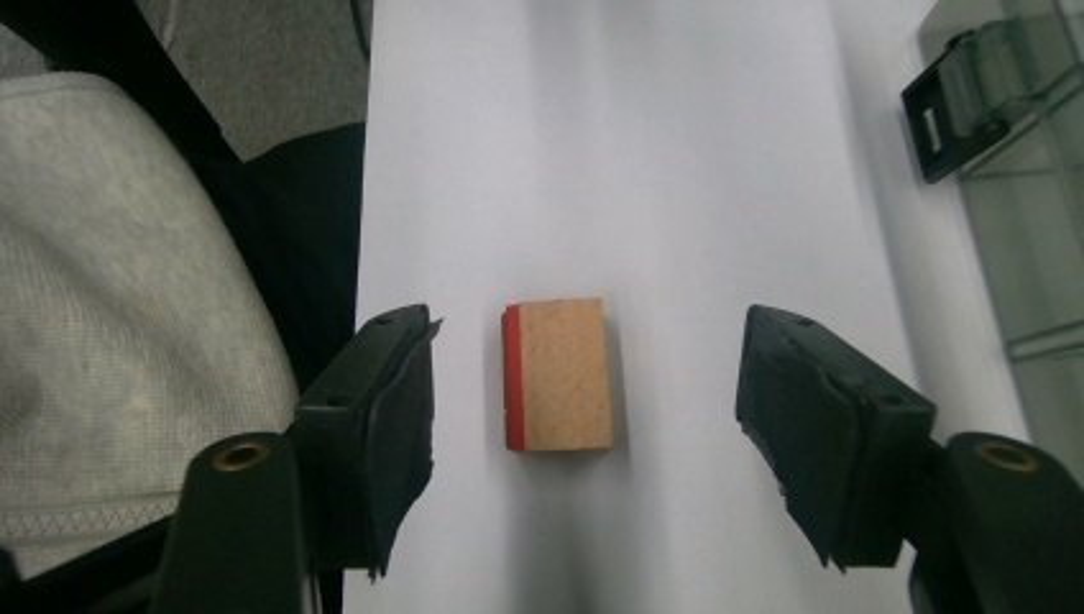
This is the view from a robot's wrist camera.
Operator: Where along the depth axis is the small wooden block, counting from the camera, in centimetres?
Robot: 13 cm
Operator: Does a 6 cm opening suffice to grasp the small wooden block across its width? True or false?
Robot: true
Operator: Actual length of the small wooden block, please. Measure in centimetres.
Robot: 3 cm
